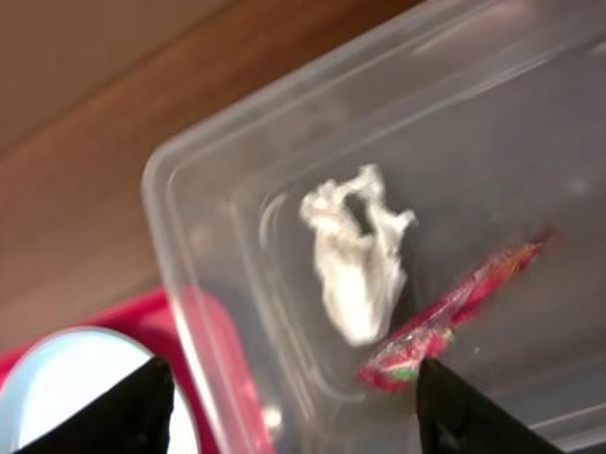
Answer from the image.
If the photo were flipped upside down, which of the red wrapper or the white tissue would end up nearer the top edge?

The red wrapper.

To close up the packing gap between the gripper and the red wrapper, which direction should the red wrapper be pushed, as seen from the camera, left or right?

Left.

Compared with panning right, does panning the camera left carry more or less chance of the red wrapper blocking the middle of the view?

Less.

